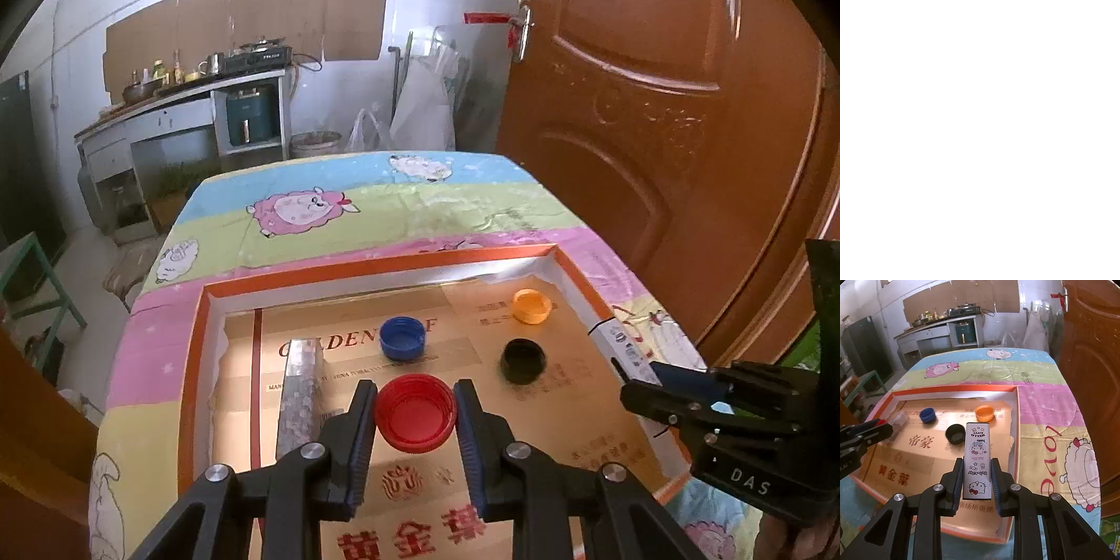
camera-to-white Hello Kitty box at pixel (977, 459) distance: 12 cm.
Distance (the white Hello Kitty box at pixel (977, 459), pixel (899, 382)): 42 cm.
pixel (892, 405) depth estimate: 28 cm.
